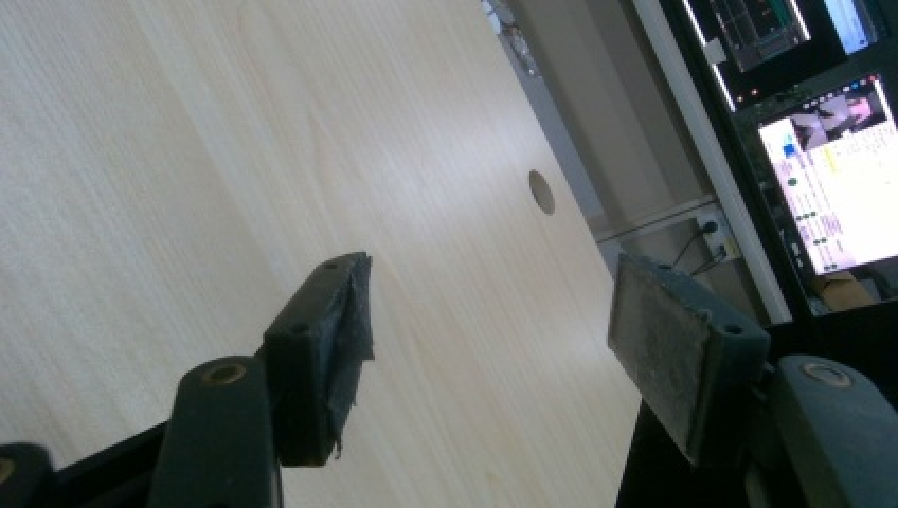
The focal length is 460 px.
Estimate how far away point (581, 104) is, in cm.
181.0
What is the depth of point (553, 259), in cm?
45.4
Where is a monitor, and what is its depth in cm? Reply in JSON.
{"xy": [831, 138], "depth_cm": 124.2}
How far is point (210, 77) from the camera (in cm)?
21.6
